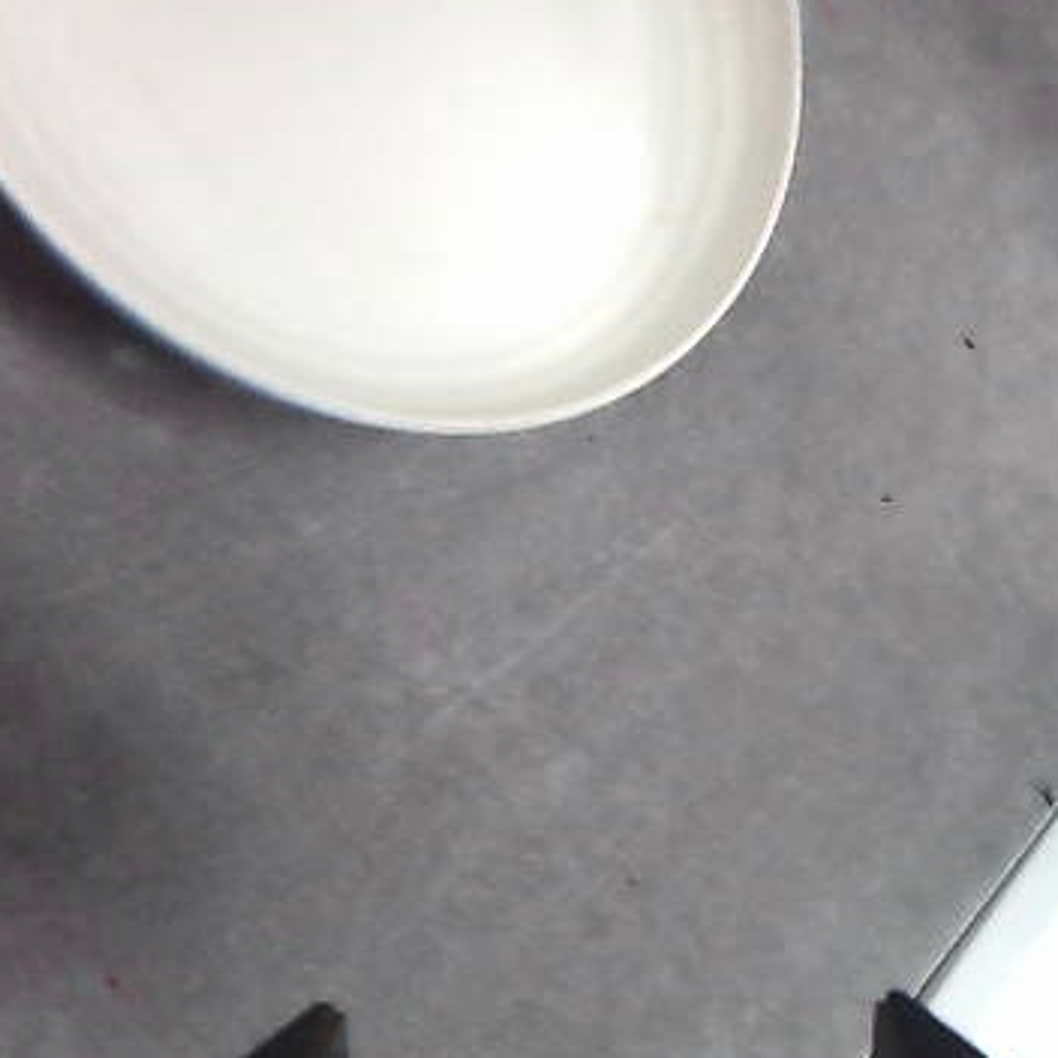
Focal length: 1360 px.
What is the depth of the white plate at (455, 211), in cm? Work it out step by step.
Actual span: about 20.3 cm
Edges: (25, 210), (776, 210)
Apparent span = 776 - 25 = 751 px
Depth = focal length * actual span / apparent span = 1360 * 20.3 / 751 = 36.8 cm
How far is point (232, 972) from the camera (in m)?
0.300
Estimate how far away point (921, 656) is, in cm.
42.2
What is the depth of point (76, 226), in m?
0.323
